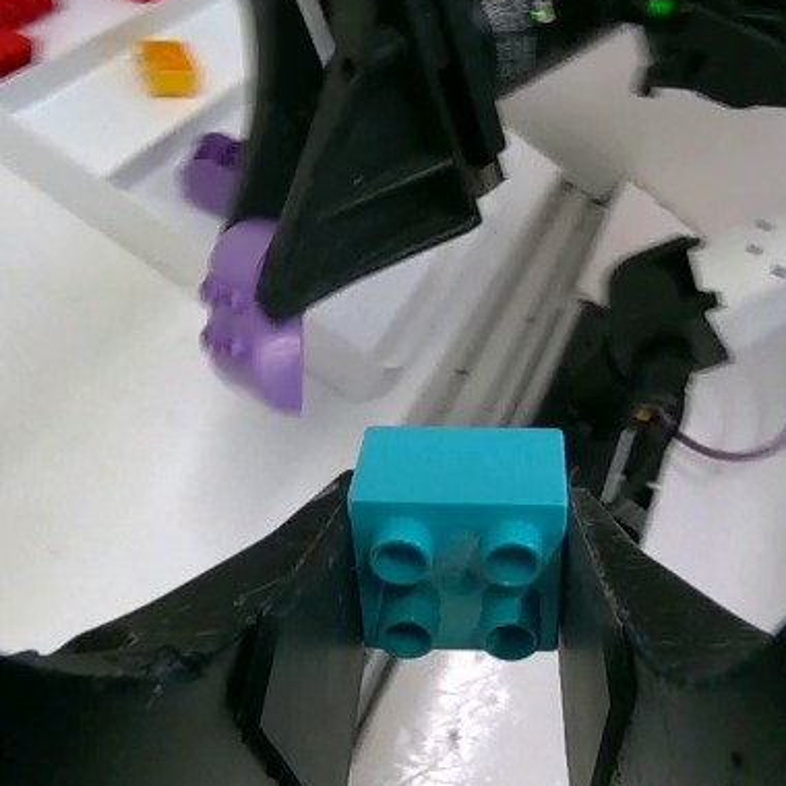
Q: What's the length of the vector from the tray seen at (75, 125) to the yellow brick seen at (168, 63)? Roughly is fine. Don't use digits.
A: eight centimetres
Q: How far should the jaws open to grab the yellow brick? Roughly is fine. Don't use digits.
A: four centimetres
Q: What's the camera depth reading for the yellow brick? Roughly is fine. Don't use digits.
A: fifty-five centimetres
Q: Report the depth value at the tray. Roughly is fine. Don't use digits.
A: fifty-one centimetres
